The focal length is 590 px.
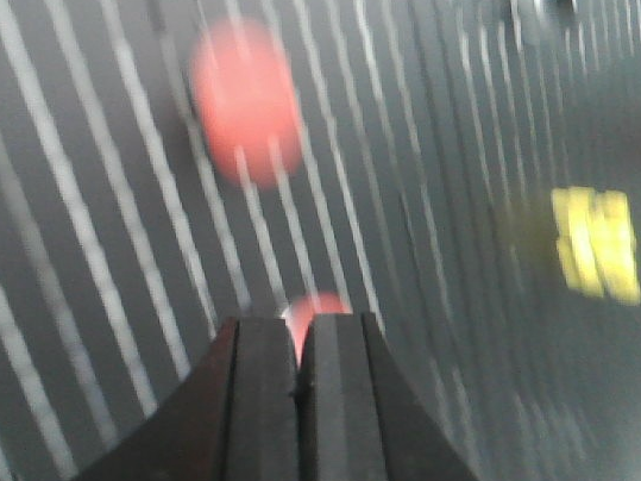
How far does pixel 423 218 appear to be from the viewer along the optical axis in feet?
0.982

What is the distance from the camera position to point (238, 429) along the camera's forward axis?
0.266 feet

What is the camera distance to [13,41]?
0.578 ft

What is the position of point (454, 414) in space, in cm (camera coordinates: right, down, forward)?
(7.3, 9.5, 33.2)

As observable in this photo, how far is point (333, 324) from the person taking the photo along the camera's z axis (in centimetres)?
10.5

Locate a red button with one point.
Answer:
(322, 306)

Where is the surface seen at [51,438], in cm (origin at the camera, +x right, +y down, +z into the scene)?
(-9.0, 6.6, 19.8)

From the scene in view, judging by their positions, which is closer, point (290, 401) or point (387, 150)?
point (290, 401)

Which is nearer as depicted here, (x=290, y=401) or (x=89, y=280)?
(x=290, y=401)

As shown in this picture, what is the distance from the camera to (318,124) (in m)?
0.250

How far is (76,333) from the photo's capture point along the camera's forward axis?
0.199m

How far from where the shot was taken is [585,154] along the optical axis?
38.4cm

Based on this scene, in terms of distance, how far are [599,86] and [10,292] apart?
36.2 cm

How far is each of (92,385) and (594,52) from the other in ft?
1.140

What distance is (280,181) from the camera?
0.242 meters

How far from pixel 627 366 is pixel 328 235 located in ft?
1.010

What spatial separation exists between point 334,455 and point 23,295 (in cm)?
14.8

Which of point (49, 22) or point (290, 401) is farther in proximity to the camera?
point (49, 22)
